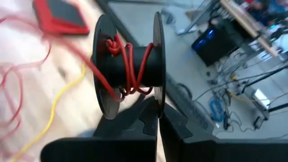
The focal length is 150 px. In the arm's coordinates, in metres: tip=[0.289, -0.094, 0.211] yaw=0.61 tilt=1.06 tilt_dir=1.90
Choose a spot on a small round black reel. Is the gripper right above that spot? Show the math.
Small round black reel: at (118, 72)
Spot straight below the gripper: (97, 155)
Offset right in the picture ~ -0.035 m (measured in the arm's xy plane; from this camera angle, the point appears right of the landing spot)
Offset up in the picture ~ 0.017 m
Picture right, in the arm's axes = (cos(yaw), sin(yaw)) = (cos(0.61), sin(0.61)) = (0.820, 0.573)
Picture up, in the arm's axes = (-sin(yaw), cos(yaw)) = (-0.573, 0.820)
Move = offset right * picture right + offset up * picture up = -0.035 * (0.820, 0.573) + 0.017 * (-0.573, 0.820) = (-0.038, -0.006) m
Goal = tip + move = (0.289, -0.094) + (-0.038, -0.006) = (0.251, -0.100) m
Distance to move = sqrt((-0.038)**2 + (-0.006)**2) = 0.038 m
Lined up (within 0.02 m)? 0.038 >= 0.02, so no
